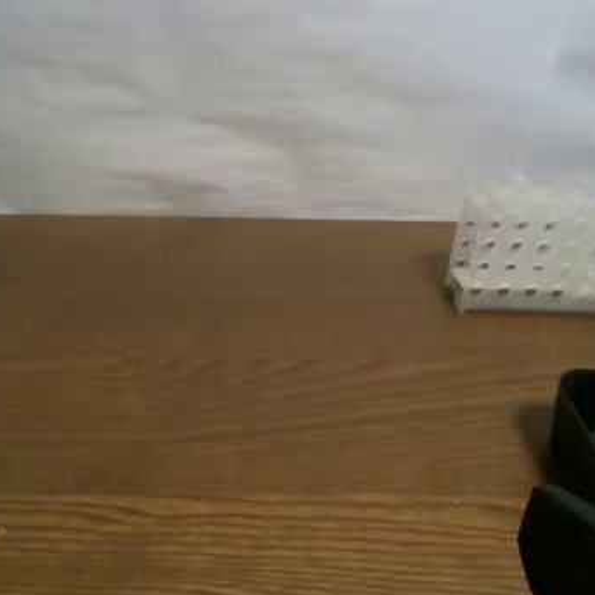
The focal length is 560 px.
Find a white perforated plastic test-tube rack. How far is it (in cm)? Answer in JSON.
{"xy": [592, 251], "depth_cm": 44.3}
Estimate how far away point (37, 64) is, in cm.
54.8
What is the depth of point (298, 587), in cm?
26.2
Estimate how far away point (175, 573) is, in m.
0.267
